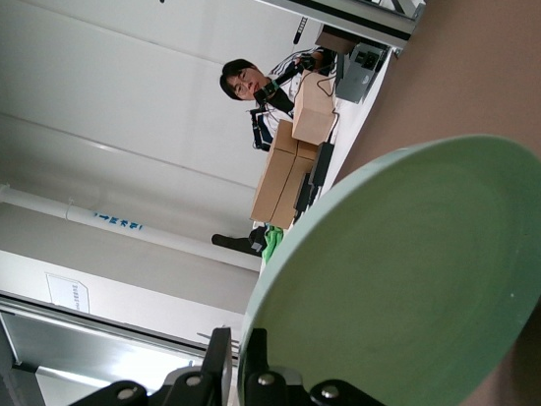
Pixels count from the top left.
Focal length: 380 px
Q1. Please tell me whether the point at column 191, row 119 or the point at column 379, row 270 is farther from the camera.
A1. The point at column 191, row 119.

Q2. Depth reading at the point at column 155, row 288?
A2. Approx. 2.81 metres.

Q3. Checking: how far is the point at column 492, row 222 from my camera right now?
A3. Approx. 0.19 metres.

